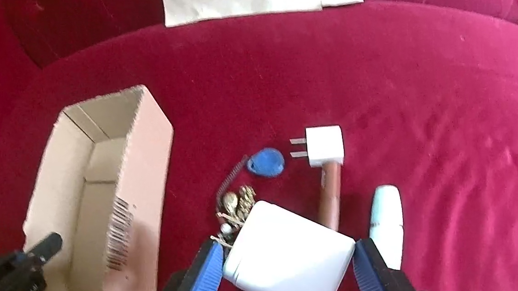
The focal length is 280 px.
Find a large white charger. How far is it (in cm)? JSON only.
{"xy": [285, 259], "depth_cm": 11.8}
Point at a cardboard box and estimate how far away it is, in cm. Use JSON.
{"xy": [101, 181], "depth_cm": 25.5}
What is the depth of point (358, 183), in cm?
24.4
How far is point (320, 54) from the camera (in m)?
0.314
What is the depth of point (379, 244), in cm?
20.2
